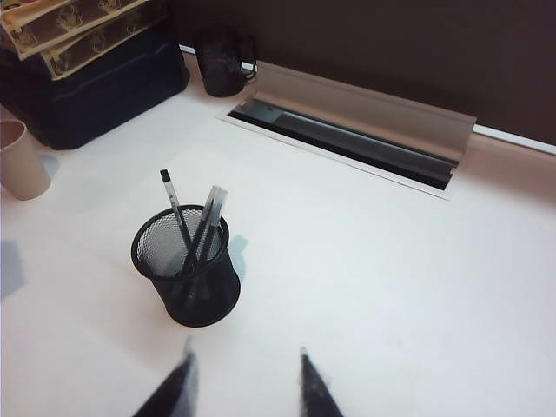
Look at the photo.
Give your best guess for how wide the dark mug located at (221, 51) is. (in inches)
3.9in

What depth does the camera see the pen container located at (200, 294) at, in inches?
14.9in

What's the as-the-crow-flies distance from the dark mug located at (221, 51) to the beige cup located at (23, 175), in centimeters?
35.1cm

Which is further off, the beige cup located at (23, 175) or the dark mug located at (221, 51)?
the dark mug

